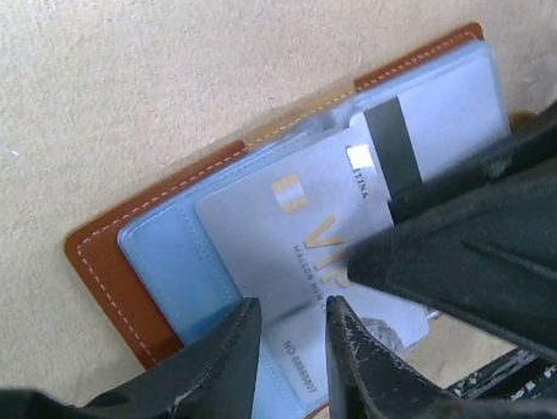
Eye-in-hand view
Has the surface at (x=434, y=339) got more than 41 centimeters of space between it and the camera? Yes or no? Answer: no
Has the surface at (x=445, y=354) got more than 10 centimeters of space between it and the camera? Yes or no? Answer: yes
Has the surface at (x=535, y=379) got more than 10 centimeters of space between it and the camera? Yes or no? Answer: yes
Has the surface at (x=113, y=20) got more than 20 centimeters of space between it and the camera? Yes or no? Answer: no
Has the surface at (x=514, y=57) got more than 15 centimeters of space between it and the camera? Yes or no? Answer: yes
Has the surface at (x=218, y=331) got more than 6 centimeters of space between it and the camera? Yes or no? Answer: yes
I need to know if the surface at (x=412, y=223) is closer than 20 centimeters to the camera. Yes or no? Answer: yes
How far would I have to move to get from the surface at (x=535, y=379) to the surface at (x=412, y=223) in a straight line (centimeters)? Roughly is fine. Answer: 16
